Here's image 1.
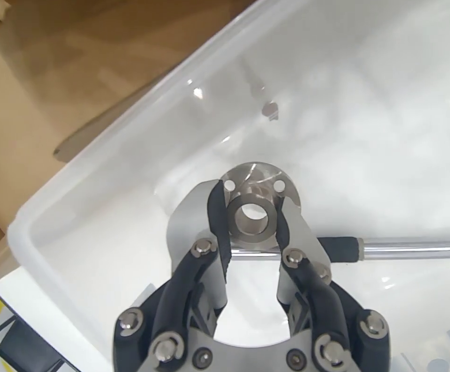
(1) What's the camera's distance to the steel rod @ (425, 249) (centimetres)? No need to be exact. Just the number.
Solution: 15
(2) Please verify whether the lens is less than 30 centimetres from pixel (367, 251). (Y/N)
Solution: Y
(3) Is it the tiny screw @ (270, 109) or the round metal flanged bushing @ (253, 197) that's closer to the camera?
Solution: round metal flanged bushing
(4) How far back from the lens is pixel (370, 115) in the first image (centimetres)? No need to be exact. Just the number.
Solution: 14
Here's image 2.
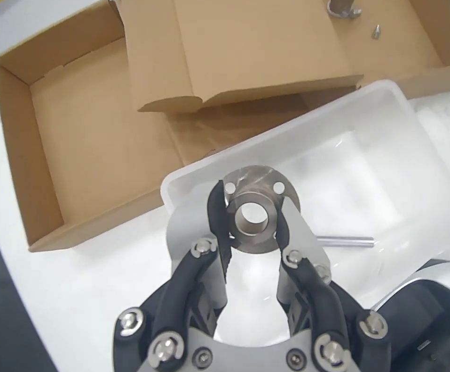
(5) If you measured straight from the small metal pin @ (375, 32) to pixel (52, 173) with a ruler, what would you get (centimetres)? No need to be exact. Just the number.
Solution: 59
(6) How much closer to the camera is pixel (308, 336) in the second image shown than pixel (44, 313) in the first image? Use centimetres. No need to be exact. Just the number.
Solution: 24
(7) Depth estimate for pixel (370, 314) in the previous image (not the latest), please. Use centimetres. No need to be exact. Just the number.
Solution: 7
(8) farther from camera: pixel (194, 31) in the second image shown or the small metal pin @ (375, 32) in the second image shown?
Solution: small metal pin @ (375, 32) in the second image shown
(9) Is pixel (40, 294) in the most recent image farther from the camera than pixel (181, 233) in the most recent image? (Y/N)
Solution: Y
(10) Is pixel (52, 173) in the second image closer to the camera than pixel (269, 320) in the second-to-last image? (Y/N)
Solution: N
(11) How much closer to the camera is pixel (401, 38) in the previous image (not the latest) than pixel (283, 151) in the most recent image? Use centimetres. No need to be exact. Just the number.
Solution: 18
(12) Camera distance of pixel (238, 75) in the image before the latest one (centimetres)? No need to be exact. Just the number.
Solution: 16
